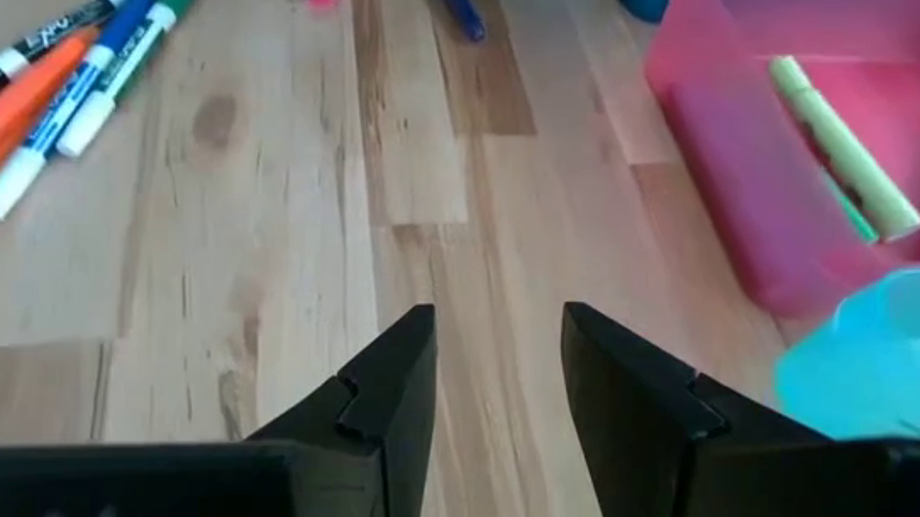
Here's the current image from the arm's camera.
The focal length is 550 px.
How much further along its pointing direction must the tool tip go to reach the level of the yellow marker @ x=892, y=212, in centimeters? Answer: 16.0
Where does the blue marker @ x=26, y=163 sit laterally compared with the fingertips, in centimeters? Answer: 17.7 left
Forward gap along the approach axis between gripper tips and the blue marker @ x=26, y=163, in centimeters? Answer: 11.1
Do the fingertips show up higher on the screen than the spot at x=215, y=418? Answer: yes
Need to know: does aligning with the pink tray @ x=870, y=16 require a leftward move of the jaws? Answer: no
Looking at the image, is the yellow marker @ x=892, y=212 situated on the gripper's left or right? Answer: right
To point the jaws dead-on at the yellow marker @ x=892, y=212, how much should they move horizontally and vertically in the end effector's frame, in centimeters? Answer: 20.7 right; 3.1 down
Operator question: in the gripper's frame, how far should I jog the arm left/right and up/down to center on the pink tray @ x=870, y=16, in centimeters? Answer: 24.2 right; 6.1 up
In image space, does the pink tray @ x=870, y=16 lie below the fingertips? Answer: no
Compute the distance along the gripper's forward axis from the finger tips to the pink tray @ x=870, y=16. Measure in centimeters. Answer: 25.9
